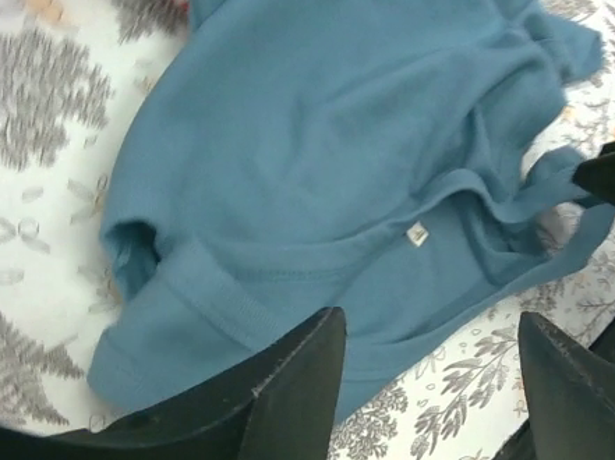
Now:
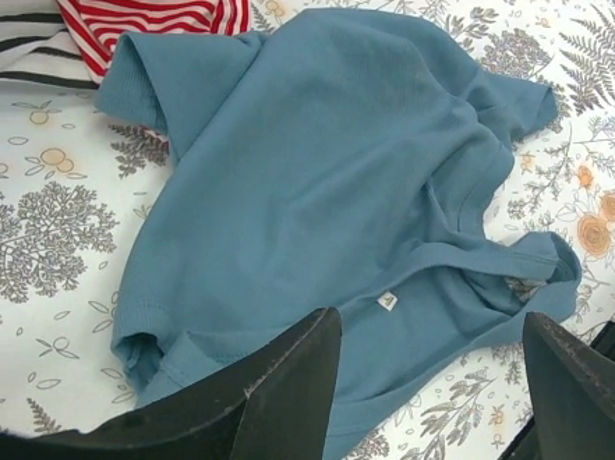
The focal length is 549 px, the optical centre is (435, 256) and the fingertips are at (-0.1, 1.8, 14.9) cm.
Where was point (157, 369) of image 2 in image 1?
[150, 276]
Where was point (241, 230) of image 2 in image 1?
[263, 126]
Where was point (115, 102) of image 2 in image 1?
out of view
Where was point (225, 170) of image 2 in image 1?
[251, 50]
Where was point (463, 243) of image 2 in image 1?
[497, 189]
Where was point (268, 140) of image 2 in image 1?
[304, 26]
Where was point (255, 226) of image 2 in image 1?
[280, 123]
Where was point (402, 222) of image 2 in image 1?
[442, 147]
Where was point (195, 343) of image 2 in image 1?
[206, 249]
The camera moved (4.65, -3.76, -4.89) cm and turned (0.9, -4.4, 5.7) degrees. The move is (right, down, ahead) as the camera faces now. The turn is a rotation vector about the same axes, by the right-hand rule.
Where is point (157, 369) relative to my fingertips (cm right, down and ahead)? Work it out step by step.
Match in image 1: (150, 276)
Lens distortion: small
Corrected for the turn = (150, 276) rotated by (-0.9, 4.4, -5.7) degrees = (205, 309)
Shift in y = 309 - 369 = -60 px
Pixels from centre = 309 - 256 = 53 px
Depth = (focal length × move down - pixels from centre × move ahead) / shift = (549 × (-3.76) - 53 × (-4.89)) / (-60) = (-2064.24 - (-259.17)) / (-60) = -1805.07 / (-60) = 30.1 cm
Right of the camera ≈ -15.5 cm
Down from the camera ≈ 6.3 cm
From the fingertips = (right, down, depth) - fingertips = (-15.5, 6.3, 30.1) - (-0.1, 1.8, 14.9) = (-15.4, 4.5, 15.2) cm
Would the fingertips close on that exact spot? no
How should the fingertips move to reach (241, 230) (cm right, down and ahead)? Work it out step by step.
Match in image 1: (263, 126)
Lens distortion: small
Corrected for the turn = (263, 126) rotated by (-0.9, 4.4, -5.7) degrees = (297, 153)
Shift in y = 153 - 230 = -77 px
Pixels from centre = 153 - 256 = -103 px
Depth = (focal length × move down - pixels from centre × move ahead) / shift = (549 × (-3.76) - (-103) × (-4.89)) / (-77) = (-2064.24 - 503.67) / (-77) = -2567.91 / (-77) = 33.3 cm
Right of the camera = (x - centre x) × depth / focal length = (241 - 435) × 33.3 / 549 = -11.8 cm
Down from the camera = (y - centre y) × depth / focal length = (230 - 256) × 33.3 / 549 = -1.6 cm
From the fingertips = (right, down, depth) - fingertips = (-11.8, -1.6, 33.3) - (-0.1, 1.8, 14.9) = (-11.7, -3.4, 18.4) cm
Would the fingertips close on that exact spot? no
